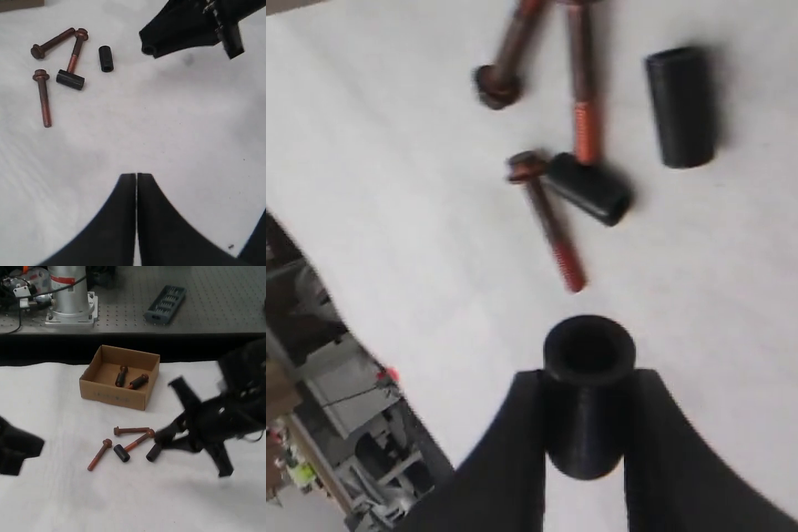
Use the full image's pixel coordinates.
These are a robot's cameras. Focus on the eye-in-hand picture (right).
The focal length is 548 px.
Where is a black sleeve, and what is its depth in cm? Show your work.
Pixel: (587, 425)
Edge pixels: (589, 315), (589, 480)
Apparent size = 480 - 315 = 165 px
Real size ≈ 3.3 cm
Depth = focal length * real size / apparent size = 548 * 3.3 / 165 = 11.0 cm
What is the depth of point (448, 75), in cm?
24.0
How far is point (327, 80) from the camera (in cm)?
31.8
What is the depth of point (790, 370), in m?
0.196
